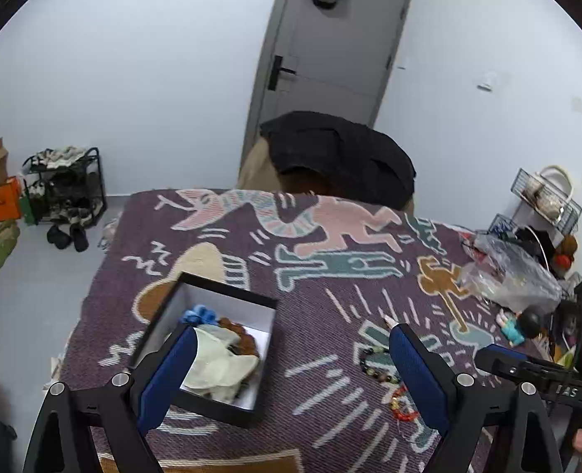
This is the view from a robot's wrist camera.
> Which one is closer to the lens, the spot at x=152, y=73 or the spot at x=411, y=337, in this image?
spot at x=411, y=337
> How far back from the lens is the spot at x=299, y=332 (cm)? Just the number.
28.3
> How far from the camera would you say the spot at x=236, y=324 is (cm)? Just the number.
25.0
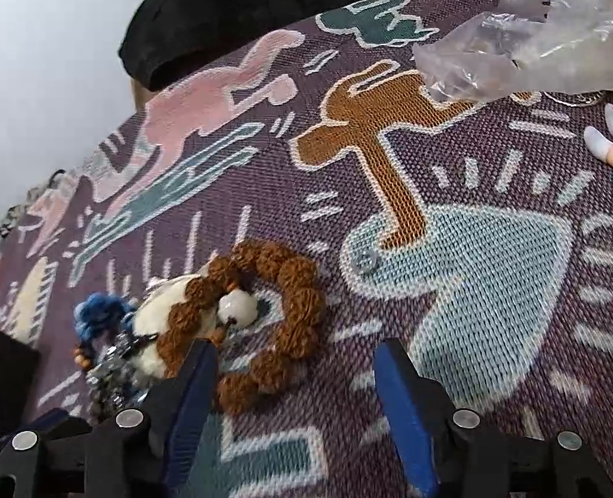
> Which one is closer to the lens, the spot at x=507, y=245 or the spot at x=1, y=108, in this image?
spot at x=507, y=245
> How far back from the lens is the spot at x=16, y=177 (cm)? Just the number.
156.3
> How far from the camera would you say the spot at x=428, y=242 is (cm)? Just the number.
17.2
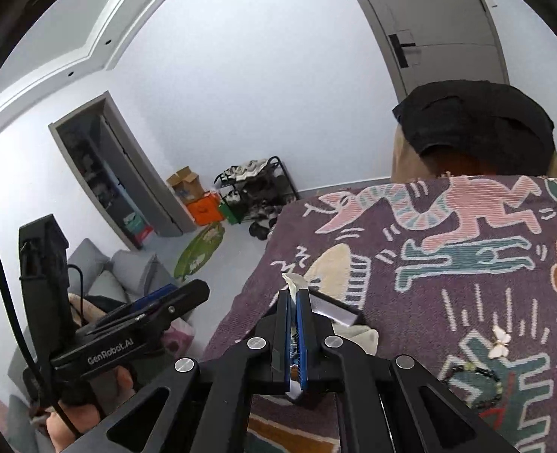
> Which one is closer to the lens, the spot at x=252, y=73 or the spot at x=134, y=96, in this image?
spot at x=252, y=73
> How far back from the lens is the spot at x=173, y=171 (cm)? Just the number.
247.5
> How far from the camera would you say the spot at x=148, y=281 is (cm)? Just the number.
127.9
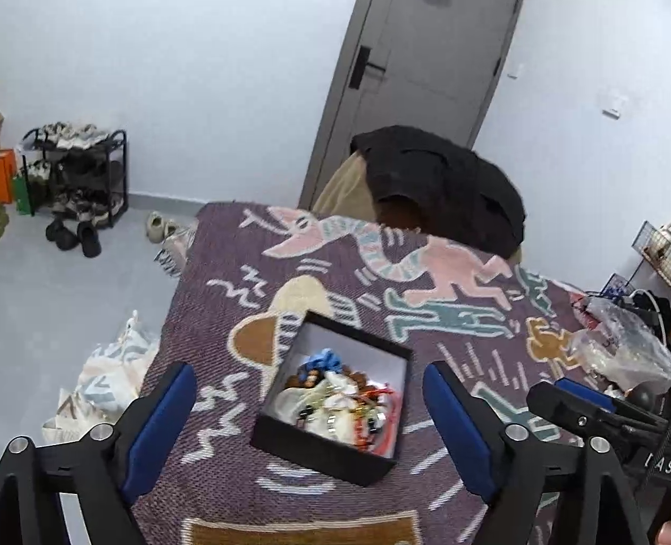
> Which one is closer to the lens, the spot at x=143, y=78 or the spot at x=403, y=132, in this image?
spot at x=403, y=132
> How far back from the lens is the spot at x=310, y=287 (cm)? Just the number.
40.8
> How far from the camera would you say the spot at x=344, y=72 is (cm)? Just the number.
140.4
